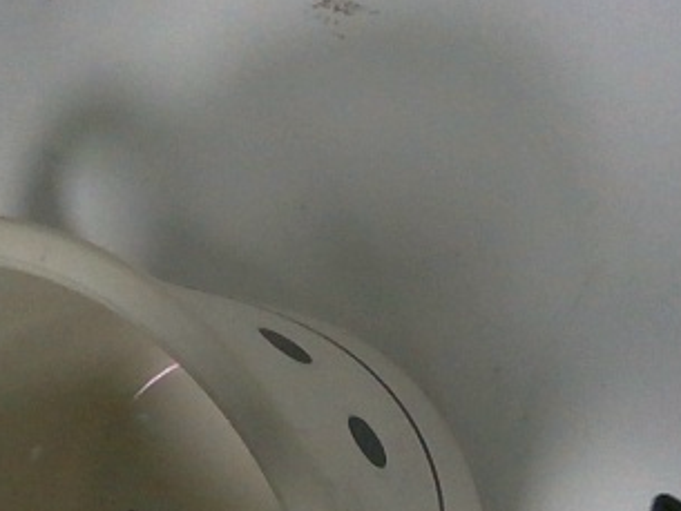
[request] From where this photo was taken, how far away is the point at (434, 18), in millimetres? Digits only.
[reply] 171
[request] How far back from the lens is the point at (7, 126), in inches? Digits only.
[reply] 7.7
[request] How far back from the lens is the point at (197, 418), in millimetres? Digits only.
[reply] 173
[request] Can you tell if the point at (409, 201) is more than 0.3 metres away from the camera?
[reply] No
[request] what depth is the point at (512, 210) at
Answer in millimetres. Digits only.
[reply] 162
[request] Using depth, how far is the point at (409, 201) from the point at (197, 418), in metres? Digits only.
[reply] 0.059
